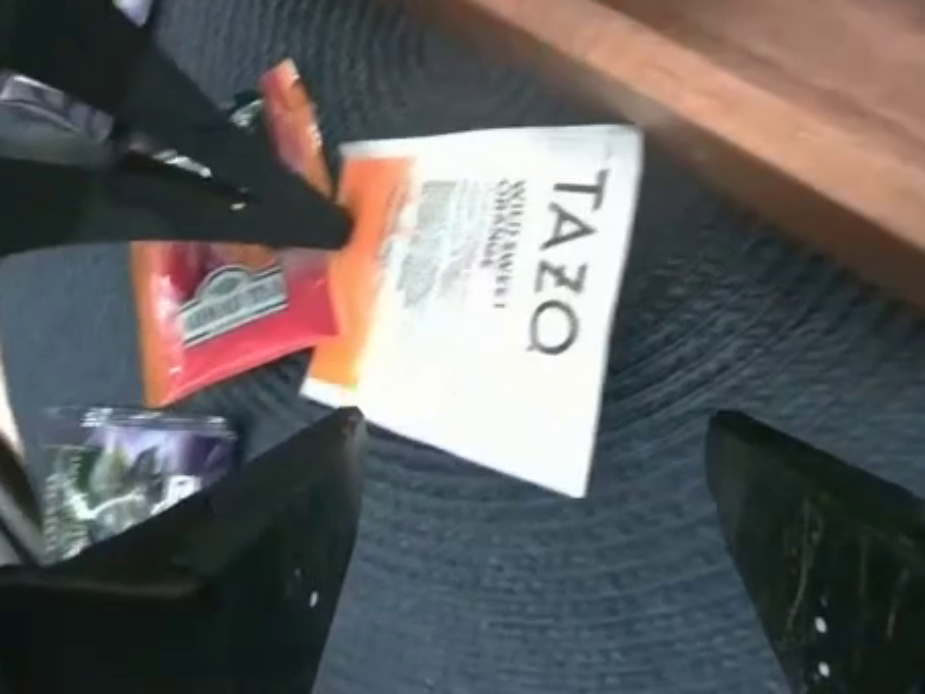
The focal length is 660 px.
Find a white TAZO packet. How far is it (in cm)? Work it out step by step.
Location: (476, 272)
Opposite edges: (443, 448), (497, 130)
Size in the image = sqrt((497 - 443)^2 + (448 - 130)^2) = 323 px
True size: about 7.4 cm
Depth = focal length * true size / size in the image = 660 * 7.4 / 323 = 15.1 cm
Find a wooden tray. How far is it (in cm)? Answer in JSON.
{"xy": [889, 94], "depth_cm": 11.2}
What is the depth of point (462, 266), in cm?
15.2
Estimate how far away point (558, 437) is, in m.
0.144
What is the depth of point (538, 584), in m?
0.146
